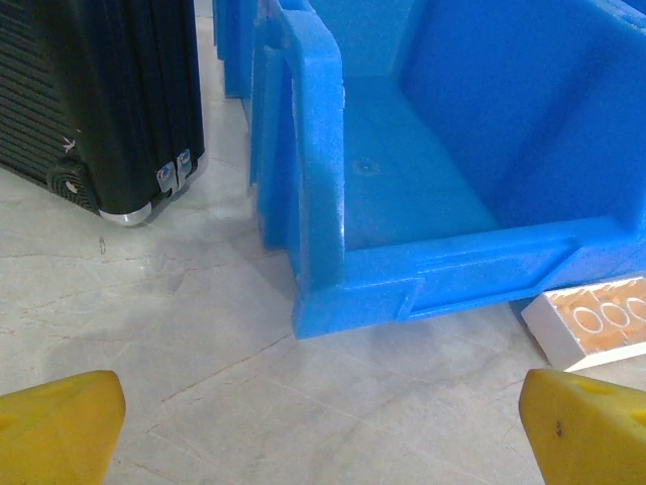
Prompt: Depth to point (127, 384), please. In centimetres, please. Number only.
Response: 14.7

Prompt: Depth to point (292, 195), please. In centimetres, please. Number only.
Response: 16.3

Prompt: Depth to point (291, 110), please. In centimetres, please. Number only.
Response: 12.8

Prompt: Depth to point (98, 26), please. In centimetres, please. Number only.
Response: 11.8

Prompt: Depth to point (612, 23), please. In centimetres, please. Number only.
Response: 16.0

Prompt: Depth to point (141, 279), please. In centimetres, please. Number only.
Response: 17.7

